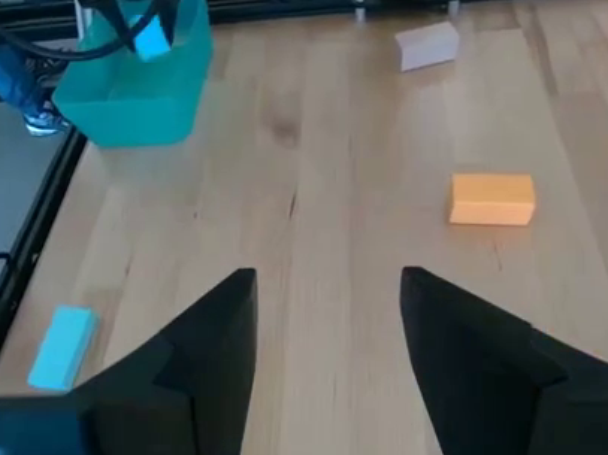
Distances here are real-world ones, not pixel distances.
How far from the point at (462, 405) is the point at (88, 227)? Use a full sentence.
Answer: A string stretched from the point at (88, 227) to the point at (462, 405) would measure 43.2cm.
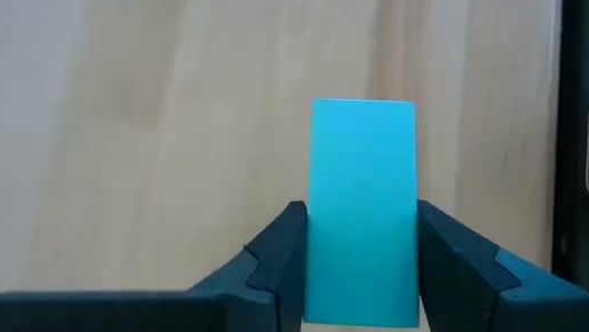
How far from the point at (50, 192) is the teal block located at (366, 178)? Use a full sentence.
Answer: A string stretched from the teal block located at (366, 178) to the point at (50, 192) would measure 14.4cm.
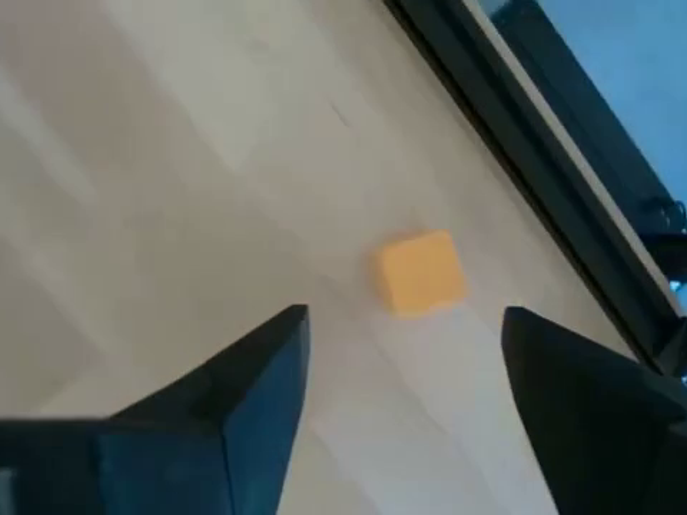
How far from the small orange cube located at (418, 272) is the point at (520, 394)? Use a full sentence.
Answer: A string stretched from the point at (520, 394) to the small orange cube located at (418, 272) would measure 9.5cm.
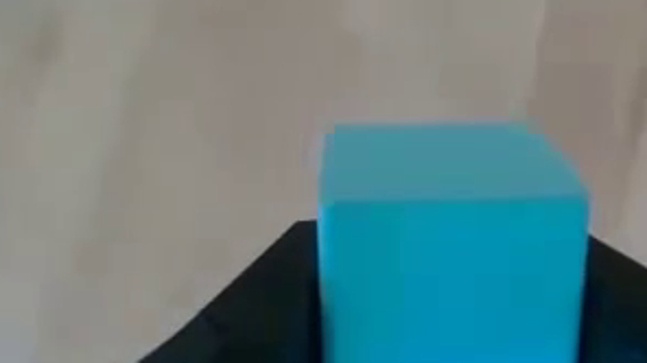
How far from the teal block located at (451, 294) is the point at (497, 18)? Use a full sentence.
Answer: A string stretched from the point at (497, 18) to the teal block located at (451, 294) would measure 26.6cm.
